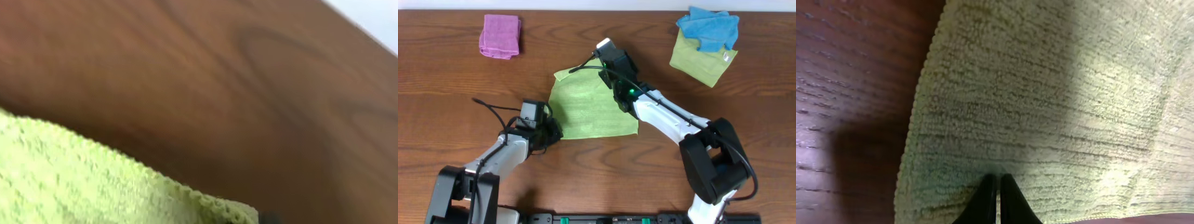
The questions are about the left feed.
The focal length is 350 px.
How far does the camera sit from the spot at pixel column 379, row 171?
Answer:
The spot at pixel column 379, row 171 sits about 27.4 centimetres away.
How far is the spot at pixel column 215, row 4 from me, looking through this camera?
Answer:
Depth: 28.8 centimetres.
Between the spot at pixel column 302, row 58 and the spot at pixel column 153, row 78, which is at greater depth?
Answer:
I think the spot at pixel column 302, row 58.
